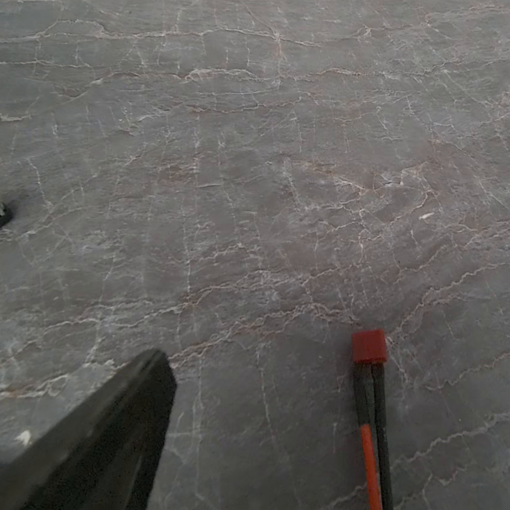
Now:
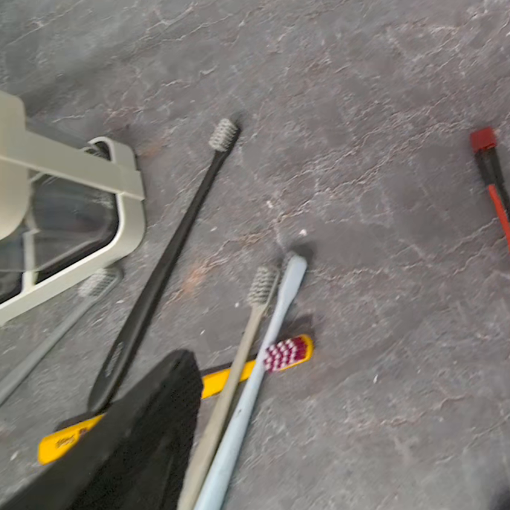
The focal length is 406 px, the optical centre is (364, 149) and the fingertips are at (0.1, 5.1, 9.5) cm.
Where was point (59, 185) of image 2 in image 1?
out of view
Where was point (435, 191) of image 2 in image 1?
[282, 413]
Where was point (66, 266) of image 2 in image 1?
out of view
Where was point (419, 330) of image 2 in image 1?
out of view
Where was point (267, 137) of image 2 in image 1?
[51, 243]
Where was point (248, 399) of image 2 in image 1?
out of view
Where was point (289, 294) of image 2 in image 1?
out of view
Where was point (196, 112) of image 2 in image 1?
out of view
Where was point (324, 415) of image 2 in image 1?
out of view
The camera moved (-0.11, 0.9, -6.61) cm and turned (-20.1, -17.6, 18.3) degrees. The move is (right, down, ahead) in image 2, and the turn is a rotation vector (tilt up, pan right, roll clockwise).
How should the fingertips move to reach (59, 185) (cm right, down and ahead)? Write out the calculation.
In image 1: out of view, so can't triangulate
Depth ≈ 24.9 cm
Right of the camera = (x - centre x) × depth / focal length = (59 - 364) × 24.9 / 406 = -18.7 cm
Down from the camera = (y - centre y) × depth / focal length = (185 - 149) × 24.9 / 406 = 2.2 cm
Offset = (right, down, depth) - fingertips = (-18.7, 2.2, 24.9) - (0.1, 5.1, 9.5) = (-18.8, -2.9, 15.4) cm
Between the fingers? no
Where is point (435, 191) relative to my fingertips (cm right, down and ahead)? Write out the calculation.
In image 1: (282, 413)
Lens distortion: small, but non-square pixels can throw off triangulation
Depth ≈ 24.0 cm
Right of the camera ≈ 4.2 cm
Down from the camera ≈ 2.3 cm
Offset = (right, down, depth) - fingertips = (4.2, 2.3, 24.0) - (0.1, 5.1, 9.5) = (4.1, -2.8, 14.5) cm
Between the fingers? no
